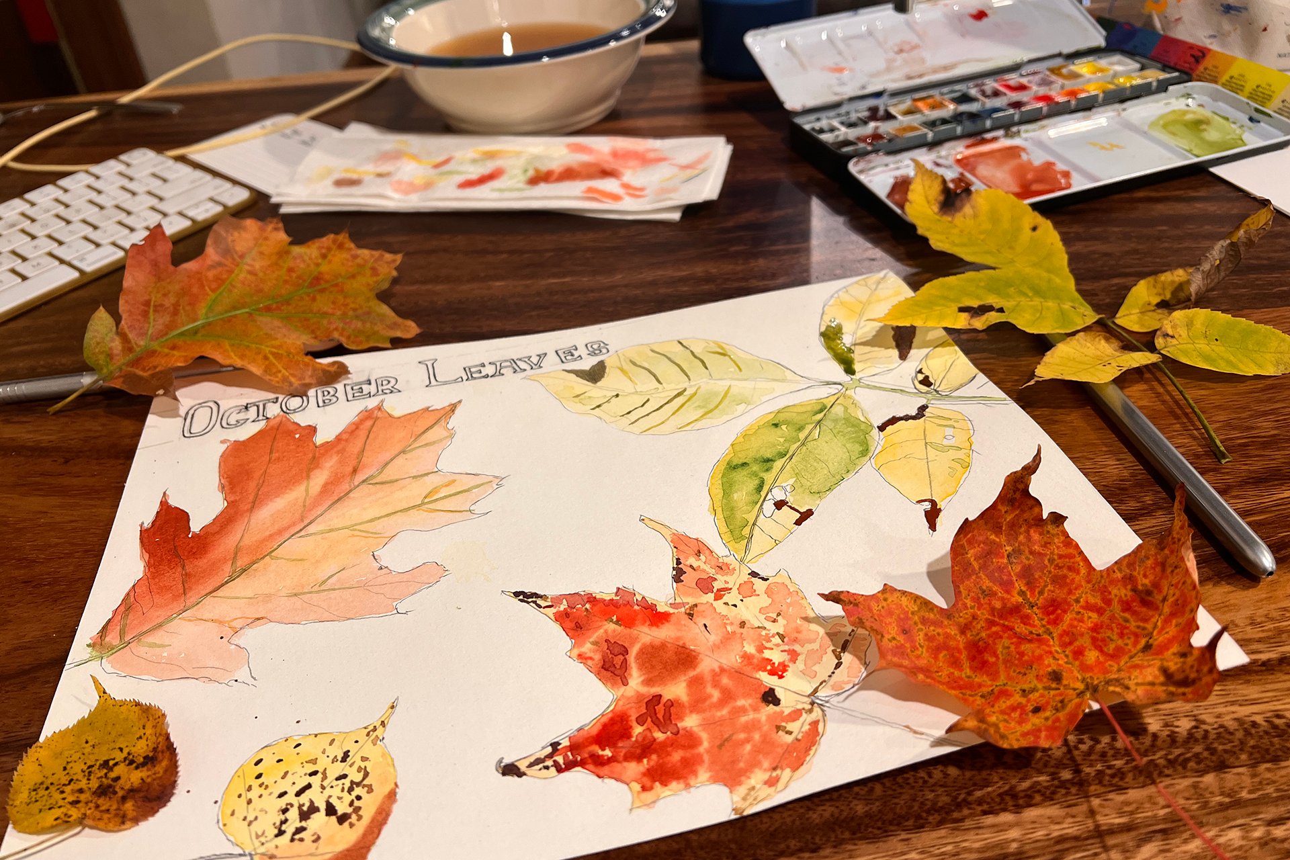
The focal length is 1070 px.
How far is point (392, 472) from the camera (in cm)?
31.2
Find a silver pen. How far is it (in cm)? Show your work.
Location: (1183, 476)
Edges: (1051, 334), (1271, 574)
Span in pixels = √((1271 - 1051)² + (574 - 334)²) = 326 px
Actual span ≈ 8.5 cm
Distance = focal length × actual span / span in pixels = 1070 × 8.5 / 326 = 27.9 cm
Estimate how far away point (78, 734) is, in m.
0.249
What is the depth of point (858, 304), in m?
0.360
